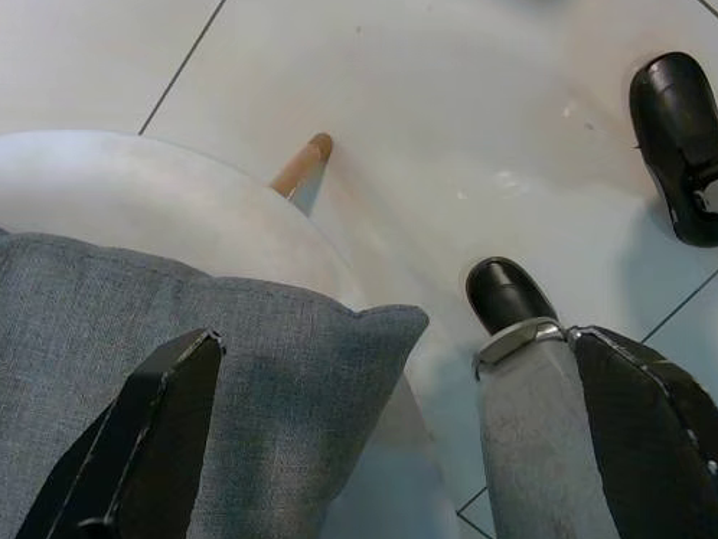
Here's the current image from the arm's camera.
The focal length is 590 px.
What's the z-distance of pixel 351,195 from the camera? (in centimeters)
roughly 65.2 cm
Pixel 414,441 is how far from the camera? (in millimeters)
roughly 282 mm
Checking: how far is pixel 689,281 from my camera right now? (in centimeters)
roughly 61.9 cm
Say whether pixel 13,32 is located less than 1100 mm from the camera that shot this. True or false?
true
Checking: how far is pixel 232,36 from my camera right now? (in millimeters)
roughly 639 mm
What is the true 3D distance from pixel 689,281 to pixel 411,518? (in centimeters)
roughly 48.4 cm
